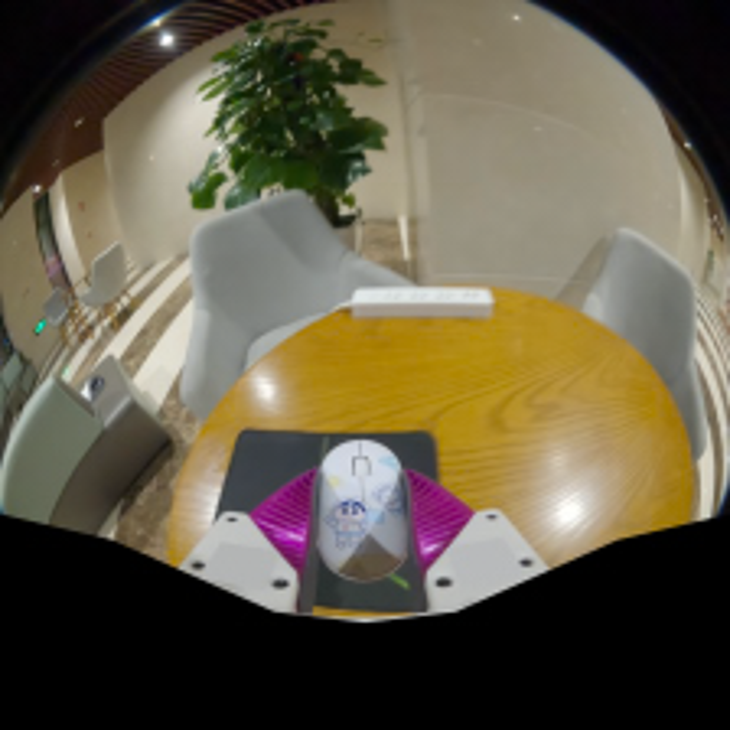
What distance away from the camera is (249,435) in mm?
333

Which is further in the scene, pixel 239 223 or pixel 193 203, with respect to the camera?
pixel 193 203

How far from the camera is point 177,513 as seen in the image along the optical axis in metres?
0.255

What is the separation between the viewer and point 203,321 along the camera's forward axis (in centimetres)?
79.4

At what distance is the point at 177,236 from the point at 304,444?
4.714m

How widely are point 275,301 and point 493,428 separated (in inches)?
34.77

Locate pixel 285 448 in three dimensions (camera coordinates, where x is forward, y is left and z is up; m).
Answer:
(0.317, 0.094, -0.099)

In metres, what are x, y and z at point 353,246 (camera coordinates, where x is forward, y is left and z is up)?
(1.758, 0.077, 0.772)

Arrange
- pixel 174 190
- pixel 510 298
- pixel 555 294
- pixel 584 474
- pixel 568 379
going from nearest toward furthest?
pixel 584 474 < pixel 568 379 < pixel 510 298 < pixel 555 294 < pixel 174 190

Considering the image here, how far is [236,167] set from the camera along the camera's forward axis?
1.045 m

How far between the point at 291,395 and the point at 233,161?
4.577 feet

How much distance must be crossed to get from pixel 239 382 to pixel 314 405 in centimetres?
13.4

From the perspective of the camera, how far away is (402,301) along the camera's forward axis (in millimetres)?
460

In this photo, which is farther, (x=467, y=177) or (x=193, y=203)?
(x=193, y=203)

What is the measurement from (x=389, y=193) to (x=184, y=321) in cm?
272.6

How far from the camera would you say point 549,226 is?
28.89 inches

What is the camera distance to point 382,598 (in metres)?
0.191

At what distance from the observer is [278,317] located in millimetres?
1007

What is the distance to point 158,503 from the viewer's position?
978 millimetres

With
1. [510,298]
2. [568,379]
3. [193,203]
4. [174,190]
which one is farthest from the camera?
[174,190]

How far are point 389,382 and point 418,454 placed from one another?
11.2 cm

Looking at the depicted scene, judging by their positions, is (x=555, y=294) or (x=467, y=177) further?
(x=555, y=294)

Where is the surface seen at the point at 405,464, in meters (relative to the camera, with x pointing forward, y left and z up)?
(0.290, -0.043, -0.107)
